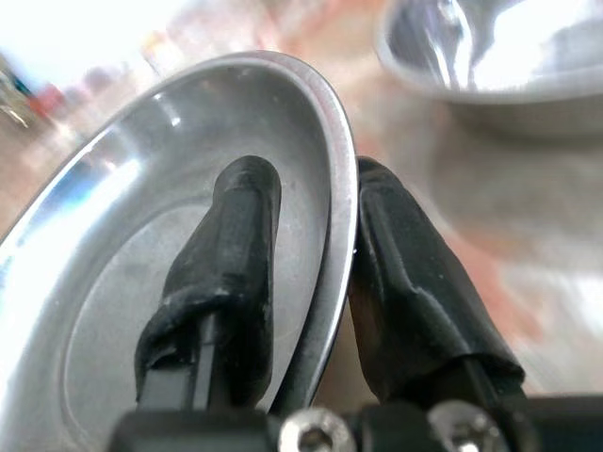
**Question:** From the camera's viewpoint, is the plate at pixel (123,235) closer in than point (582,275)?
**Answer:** No.

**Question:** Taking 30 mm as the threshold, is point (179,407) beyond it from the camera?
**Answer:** Yes.

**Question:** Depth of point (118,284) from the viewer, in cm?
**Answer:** 17.7

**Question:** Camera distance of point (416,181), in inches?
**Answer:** 5.3

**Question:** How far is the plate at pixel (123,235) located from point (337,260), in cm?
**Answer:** 15.8

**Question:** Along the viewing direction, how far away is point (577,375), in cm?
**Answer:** 8.1

